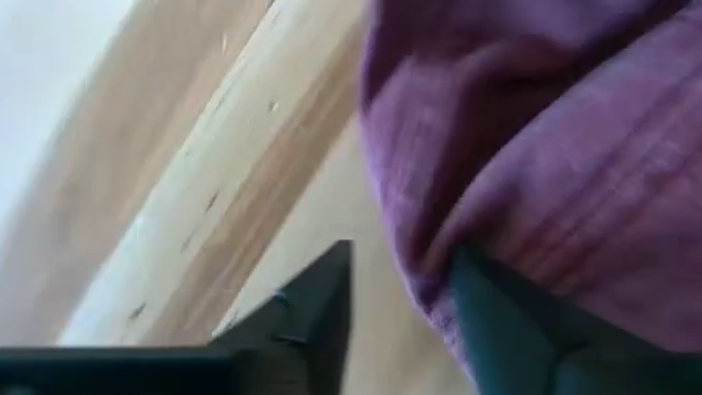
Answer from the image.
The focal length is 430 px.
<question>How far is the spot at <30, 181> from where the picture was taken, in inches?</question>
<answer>It's about 5.7 inches away.</answer>
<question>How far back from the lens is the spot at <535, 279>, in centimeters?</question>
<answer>Roughly 10.0 centimeters from the viewpoint.</answer>
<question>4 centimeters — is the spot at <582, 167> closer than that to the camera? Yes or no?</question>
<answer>no</answer>
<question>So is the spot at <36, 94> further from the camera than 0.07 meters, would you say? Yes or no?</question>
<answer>yes</answer>
